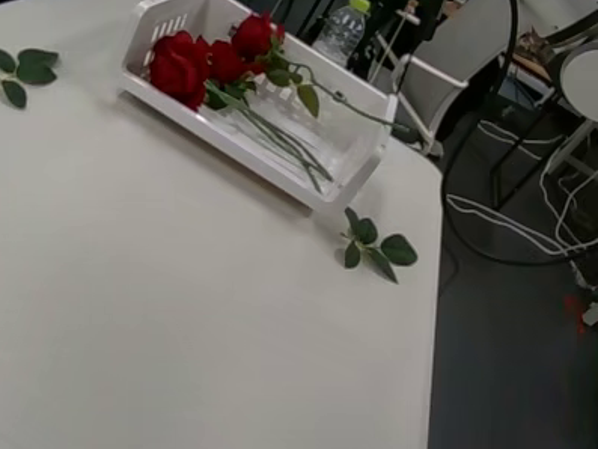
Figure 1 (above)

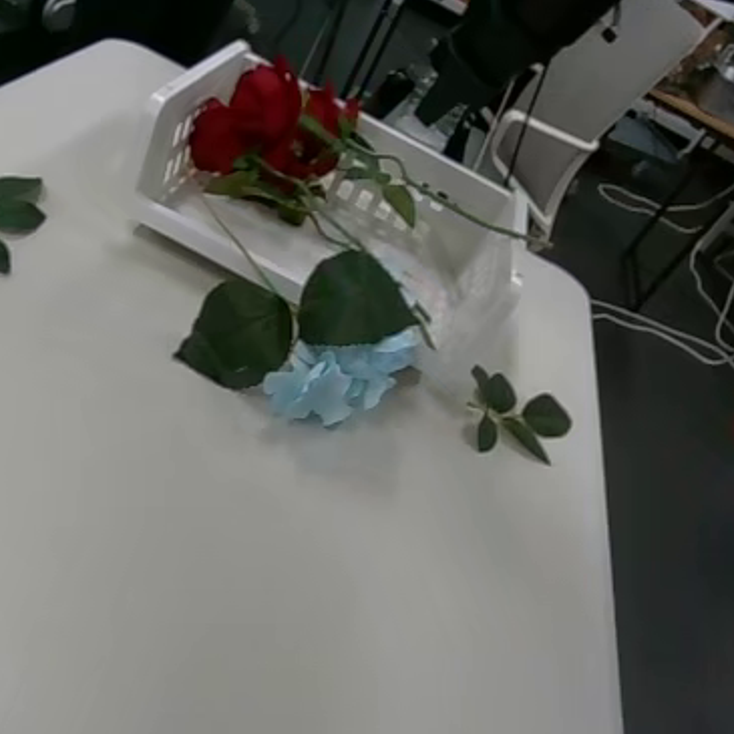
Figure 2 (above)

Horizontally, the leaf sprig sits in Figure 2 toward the left.
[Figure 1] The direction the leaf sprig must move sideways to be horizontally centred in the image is right.
